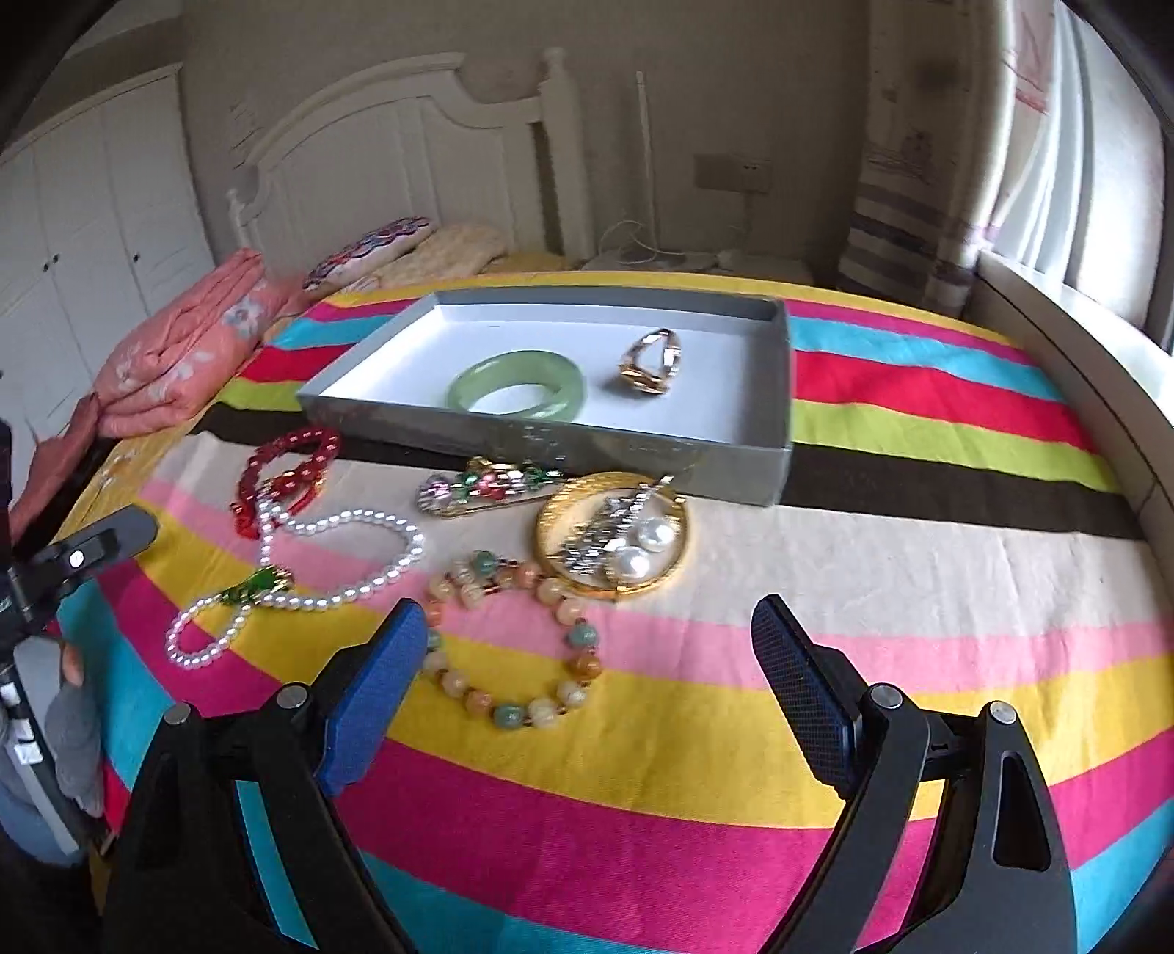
Q: Please, the length of the jewelled hair clip? Roughly is fine. Say it as you would aloud.
A: Six centimetres.
Q: How far from the camera would you say the jewelled hair clip is? Roughly is fine. Say it as you would aloud.
A: Twenty centimetres.
